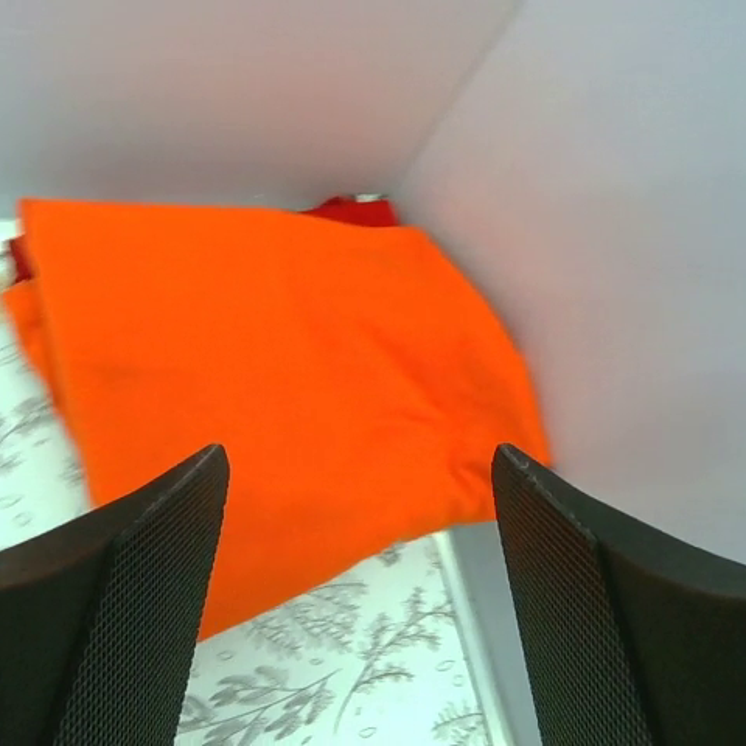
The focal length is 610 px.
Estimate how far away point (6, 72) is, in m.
0.25
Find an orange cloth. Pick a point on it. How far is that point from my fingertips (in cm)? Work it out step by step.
Where the fingertips would meet: pixel (358, 458), depth ≈ 14.9 cm
Orange cloth: pixel (324, 348), depth ≈ 31.2 cm
Forward = object depth − fingertip depth = 31.2 − 14.9 = 16.3 cm
Right of the fingertips ≈ -1.9 cm
Down from the fingertips ≈ -3.5 cm
Straight-line distance = √(forward² + right² + down²) = √(16.3² + (-1.9)² + (-3.5)²) = 16.8 cm
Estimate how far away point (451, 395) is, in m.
0.32
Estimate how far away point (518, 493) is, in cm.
12.5
